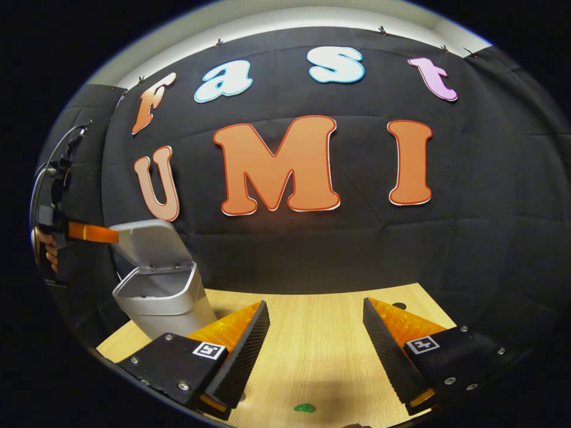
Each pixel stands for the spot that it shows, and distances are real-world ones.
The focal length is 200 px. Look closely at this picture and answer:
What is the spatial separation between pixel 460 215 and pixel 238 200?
32.42 inches

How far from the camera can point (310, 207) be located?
59.6cm

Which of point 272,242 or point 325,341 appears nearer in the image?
point 325,341

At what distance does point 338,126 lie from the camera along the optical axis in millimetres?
521

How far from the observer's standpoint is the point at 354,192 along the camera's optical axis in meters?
0.573

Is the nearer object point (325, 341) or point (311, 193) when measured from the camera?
point (325, 341)

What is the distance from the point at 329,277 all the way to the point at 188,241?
1.833 ft

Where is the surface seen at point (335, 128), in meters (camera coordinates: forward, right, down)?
(0.519, 0.142, -0.293)

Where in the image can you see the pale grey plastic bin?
(165, 297)

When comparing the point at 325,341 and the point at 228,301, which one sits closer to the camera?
the point at 325,341

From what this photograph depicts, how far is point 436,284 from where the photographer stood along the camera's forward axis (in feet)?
2.008

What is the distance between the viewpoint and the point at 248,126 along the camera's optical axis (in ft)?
1.814

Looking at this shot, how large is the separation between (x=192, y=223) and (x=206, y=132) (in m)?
0.365

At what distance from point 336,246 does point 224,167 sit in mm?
475

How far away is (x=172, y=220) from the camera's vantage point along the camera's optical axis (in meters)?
0.614

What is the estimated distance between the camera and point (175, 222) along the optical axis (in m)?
0.641

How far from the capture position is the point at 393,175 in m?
0.537

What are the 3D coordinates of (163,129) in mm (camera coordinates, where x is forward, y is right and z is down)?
(555, -466, -357)
